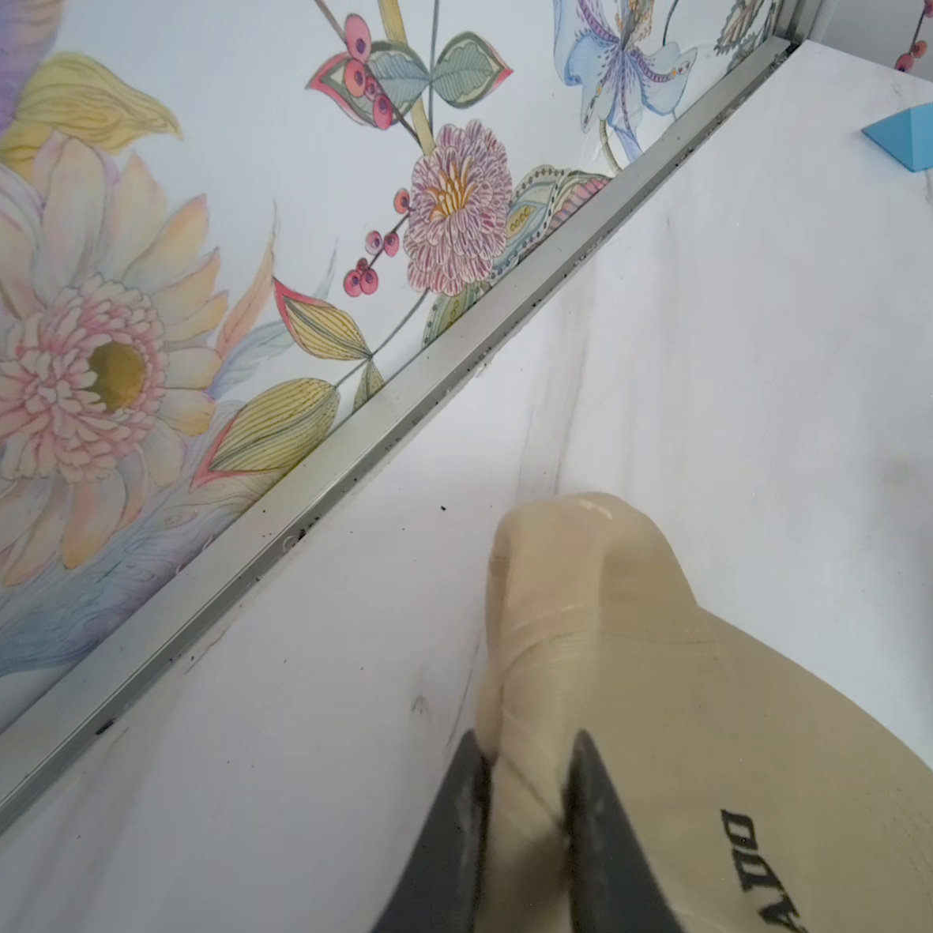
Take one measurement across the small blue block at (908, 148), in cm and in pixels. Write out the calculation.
Real size ~ 4.1 cm
Opposite edges: (899, 112), (915, 171)
Size in the image = sqrt((915 - 899)**2 + (171 - 112)**2) = 61 px
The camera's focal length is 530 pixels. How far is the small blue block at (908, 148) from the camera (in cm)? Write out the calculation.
Depth = focal length * real size / size in the image = 530 * 4.1 / 61 = 35.6 cm
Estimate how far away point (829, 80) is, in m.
0.440
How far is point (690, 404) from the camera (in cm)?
26.3
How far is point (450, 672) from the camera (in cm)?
19.5
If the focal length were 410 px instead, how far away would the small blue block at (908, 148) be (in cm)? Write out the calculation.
Depth = focal length * real size / size in the image = 410 * 4.1 / 61 = 27.6 cm
